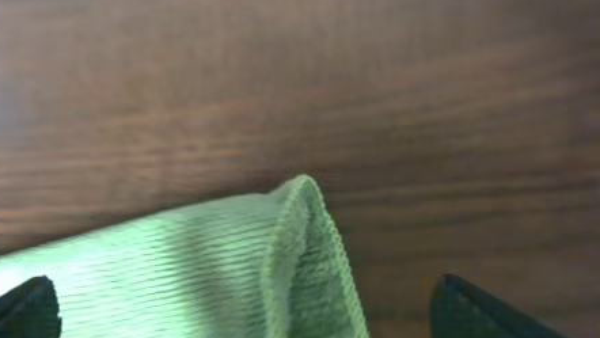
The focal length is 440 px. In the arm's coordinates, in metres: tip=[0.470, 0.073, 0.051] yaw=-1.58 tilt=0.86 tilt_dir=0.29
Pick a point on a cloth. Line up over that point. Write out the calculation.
Cloth: at (207, 292)
Spot straight below the gripper: (280, 315)
Gap right in the image ≈ -0.022 m
Gap up in the image ≈ 0.007 m
Image right, in the arm's axes = (cos(yaw), sin(yaw)) = (cos(-1.58), sin(-1.58)) = (-0.009, -1.000)
Image up, in the arm's axes = (-sin(yaw), cos(yaw)) = (1.000, -0.009)
Move = gap right × image right + gap up × image up = -0.022 × (-0.009, -1.000) + 0.007 × (1.000, -0.009) = (0.007, 0.022) m
New position = tip + move = (0.470, 0.073) + (0.007, 0.022) = (0.477, 0.095) m
Length of the move = √(0.007² + 0.022²) = 0.023 m
Lined up before moving (within 0.02 m)? 0.023 ≥ 0.02, so no
